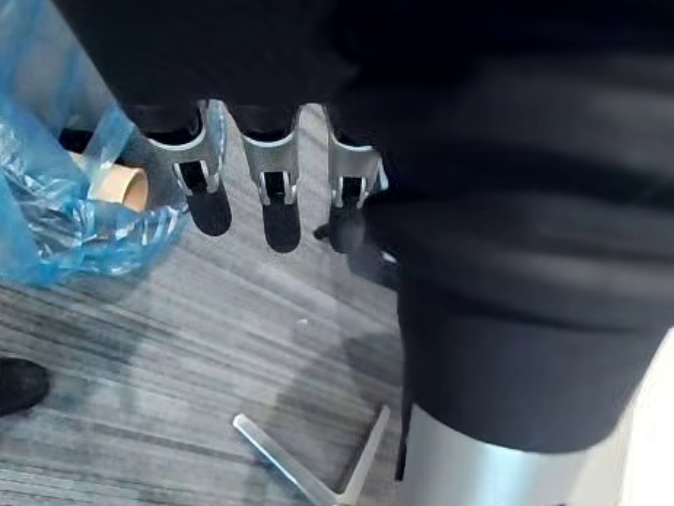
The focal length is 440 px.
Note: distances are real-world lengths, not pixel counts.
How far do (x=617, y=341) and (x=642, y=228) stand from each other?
16mm

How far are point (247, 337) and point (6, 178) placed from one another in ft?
1.399

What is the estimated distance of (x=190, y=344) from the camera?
0.629 metres

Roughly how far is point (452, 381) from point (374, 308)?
79.0 cm

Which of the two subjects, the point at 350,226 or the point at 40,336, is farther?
the point at 40,336

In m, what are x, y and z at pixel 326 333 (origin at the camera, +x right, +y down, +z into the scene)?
(-0.019, 0.143, 0.769)

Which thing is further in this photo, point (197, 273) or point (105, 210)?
point (197, 273)

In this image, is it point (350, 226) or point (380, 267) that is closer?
point (350, 226)

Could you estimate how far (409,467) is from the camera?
0.078 m

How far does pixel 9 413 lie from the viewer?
481 millimetres

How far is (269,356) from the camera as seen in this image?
2.282 ft

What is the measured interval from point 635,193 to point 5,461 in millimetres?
634

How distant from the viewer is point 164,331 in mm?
613

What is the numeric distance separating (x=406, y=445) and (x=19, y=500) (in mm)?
592

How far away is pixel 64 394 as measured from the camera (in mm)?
530

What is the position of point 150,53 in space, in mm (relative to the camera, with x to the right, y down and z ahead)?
(-31, -34, 82)

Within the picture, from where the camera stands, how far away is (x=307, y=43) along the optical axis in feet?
0.229

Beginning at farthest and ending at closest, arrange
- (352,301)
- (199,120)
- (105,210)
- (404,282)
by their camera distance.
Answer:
(352,301)
(105,210)
(199,120)
(404,282)

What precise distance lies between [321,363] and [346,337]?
0.072m

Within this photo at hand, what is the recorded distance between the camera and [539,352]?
58 mm

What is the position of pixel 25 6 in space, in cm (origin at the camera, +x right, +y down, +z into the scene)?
(-25.1, -19.7, 39.7)

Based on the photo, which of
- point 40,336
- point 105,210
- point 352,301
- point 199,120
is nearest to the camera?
point 199,120

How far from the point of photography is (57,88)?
1.629 feet
